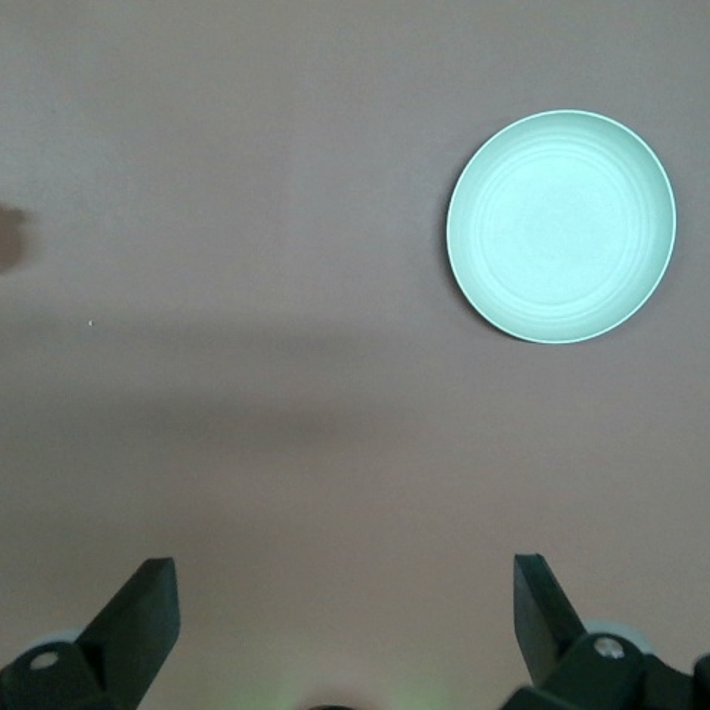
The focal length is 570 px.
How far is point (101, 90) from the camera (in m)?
0.568
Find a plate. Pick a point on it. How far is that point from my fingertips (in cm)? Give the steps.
Where the fingertips would meet: pixel (346, 565), depth ~ 16.4 cm
Plate: pixel (562, 207), depth ~ 57.5 cm
Forward = object depth - fingertip depth = 57.5 - 16.4 = 41.1 cm
Right of the fingertips ~ 19.1 cm
Down from the fingertips ~ -21.0 cm
Straight-line distance = sqrt(forward**2 + right**2 + down**2) = sqrt(41.1**2 + 19.1**2 + (-21.0)**2) = 50.0 cm
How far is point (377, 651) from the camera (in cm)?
66.9
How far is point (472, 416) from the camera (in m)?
0.617
